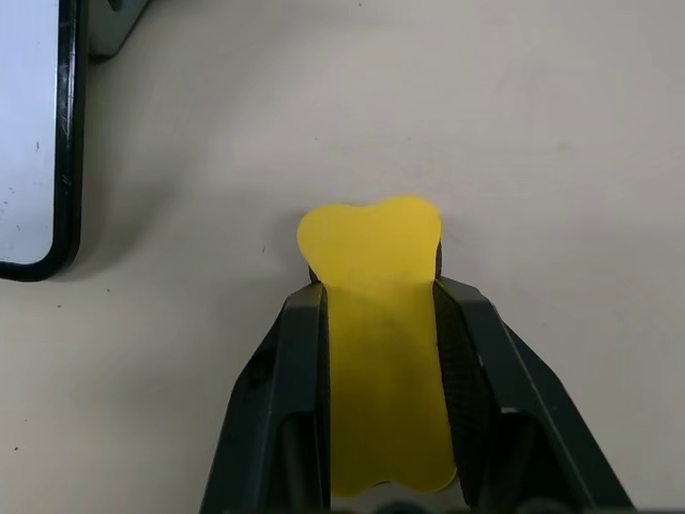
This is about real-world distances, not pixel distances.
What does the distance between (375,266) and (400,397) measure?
30 millimetres

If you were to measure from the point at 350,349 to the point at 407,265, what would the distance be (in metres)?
0.024

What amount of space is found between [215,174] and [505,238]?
8.4cm

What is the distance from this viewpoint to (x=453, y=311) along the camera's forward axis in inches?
3.14

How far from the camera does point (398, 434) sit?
86mm

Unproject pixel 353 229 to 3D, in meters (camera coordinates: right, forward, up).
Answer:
(0.004, 0.102, 0.006)

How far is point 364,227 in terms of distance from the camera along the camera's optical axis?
0.335 ft

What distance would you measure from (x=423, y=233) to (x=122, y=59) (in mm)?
107

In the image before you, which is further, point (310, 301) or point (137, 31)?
point (137, 31)

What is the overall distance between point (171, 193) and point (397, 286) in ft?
0.225

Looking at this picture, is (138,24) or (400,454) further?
(138,24)

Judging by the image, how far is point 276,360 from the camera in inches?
2.68

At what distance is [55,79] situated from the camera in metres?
0.094

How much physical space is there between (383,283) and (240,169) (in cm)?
5.5

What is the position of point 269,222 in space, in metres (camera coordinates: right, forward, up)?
(-0.019, 0.117, 0.010)

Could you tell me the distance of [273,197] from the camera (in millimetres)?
119

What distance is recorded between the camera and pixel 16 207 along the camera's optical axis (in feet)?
0.323

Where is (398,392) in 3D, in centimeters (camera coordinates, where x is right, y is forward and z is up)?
(1.3, 8.8, -2.8)

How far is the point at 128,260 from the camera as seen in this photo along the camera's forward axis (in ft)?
0.366

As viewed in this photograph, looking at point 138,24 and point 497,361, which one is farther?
point 138,24

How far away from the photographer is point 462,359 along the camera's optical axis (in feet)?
0.236
